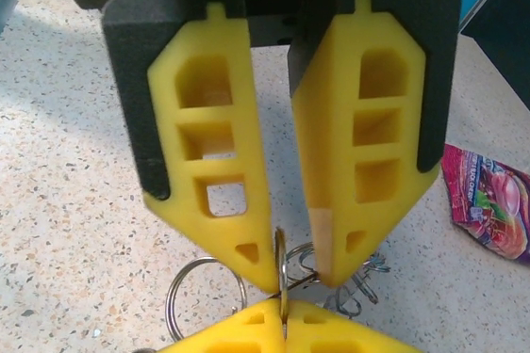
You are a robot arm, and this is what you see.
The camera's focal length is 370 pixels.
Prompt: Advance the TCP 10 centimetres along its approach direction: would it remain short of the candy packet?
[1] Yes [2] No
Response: 1

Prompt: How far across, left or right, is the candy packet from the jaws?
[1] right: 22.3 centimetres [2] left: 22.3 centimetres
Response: 1

